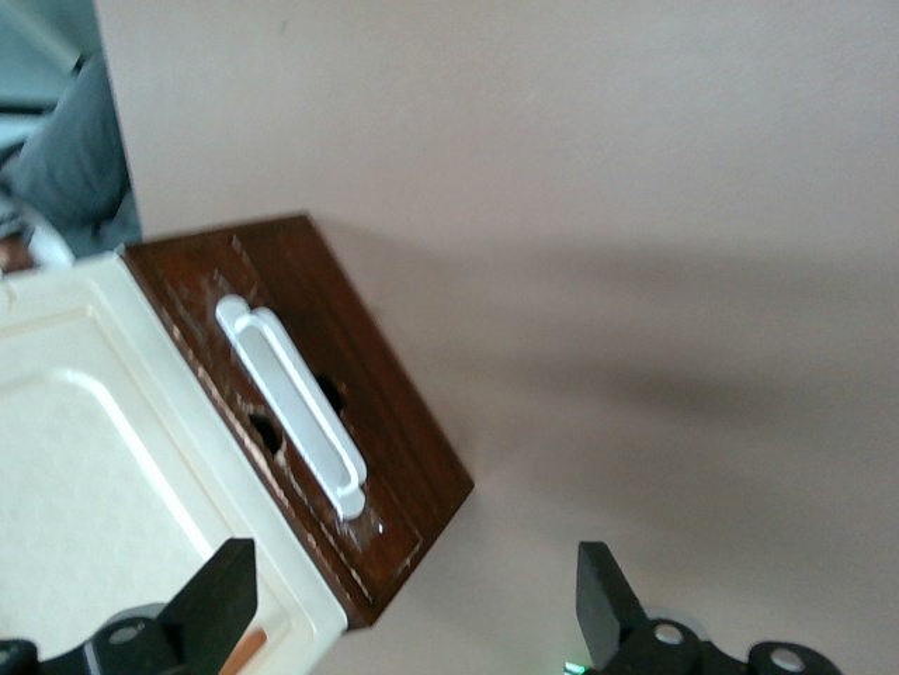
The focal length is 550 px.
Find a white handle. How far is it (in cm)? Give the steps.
Pixel: (260, 341)
Edge pixels: (232, 295), (363, 505)
Apparent span = sqrt((363 - 232)^2 + (505 - 295)^2) = 248 px
Real span ≈ 20.6 cm
Distance = focal length * real span / apparent span = 550 * 20.6 / 248 = 45.7 cm
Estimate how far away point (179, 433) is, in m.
0.384
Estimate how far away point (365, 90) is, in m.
0.503
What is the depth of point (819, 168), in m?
0.381
